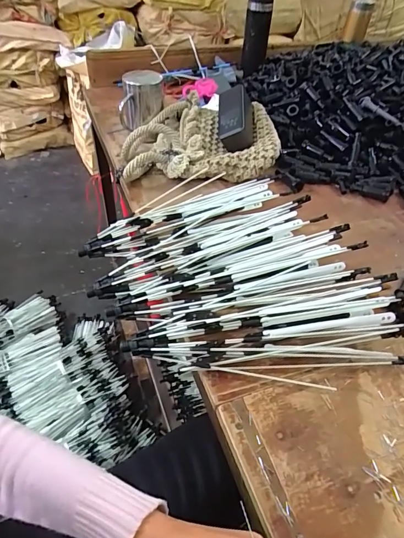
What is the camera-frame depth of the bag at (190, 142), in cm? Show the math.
Edges: (122, 145), (280, 145)
Real span across the view ≈ 30.7 cm
Span in pixels = 280 - 122 = 158 px
Focal length ≈ 380 px
Depth = focal length × real span / span in pixels = 380 × 30.7 / 158 = 73.8 cm
